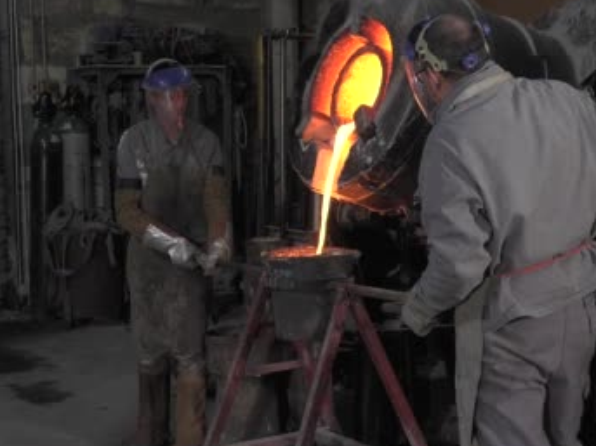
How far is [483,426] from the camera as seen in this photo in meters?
3.17

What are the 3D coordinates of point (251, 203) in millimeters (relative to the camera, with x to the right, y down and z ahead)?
(-395, -161, 9040)

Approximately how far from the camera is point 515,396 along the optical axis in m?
3.12

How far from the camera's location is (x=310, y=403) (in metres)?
3.90

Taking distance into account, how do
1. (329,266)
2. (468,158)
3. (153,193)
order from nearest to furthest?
(468,158)
(329,266)
(153,193)

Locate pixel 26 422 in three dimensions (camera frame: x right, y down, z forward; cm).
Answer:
(-142, 105, 563)

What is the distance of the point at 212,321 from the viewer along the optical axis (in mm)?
6199

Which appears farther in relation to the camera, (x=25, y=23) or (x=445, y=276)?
(x=25, y=23)

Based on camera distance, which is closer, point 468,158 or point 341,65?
point 468,158

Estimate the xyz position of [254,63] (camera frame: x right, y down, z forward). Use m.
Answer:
(-0.38, -1.41, 9.45)

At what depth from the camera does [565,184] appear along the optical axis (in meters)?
3.11

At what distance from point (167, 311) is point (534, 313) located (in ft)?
7.16

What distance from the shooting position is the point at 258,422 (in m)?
4.88

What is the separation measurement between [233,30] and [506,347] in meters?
6.75

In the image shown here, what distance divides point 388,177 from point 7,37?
17.7 ft

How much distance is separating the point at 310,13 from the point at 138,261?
5295 mm

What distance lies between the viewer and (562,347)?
314cm

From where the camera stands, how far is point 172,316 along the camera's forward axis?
4.84 metres

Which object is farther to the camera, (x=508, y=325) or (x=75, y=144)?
(x=75, y=144)

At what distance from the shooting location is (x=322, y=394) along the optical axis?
12.9 ft

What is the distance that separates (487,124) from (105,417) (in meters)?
3.35

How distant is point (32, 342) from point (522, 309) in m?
5.38

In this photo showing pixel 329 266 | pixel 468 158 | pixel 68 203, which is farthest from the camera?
pixel 68 203
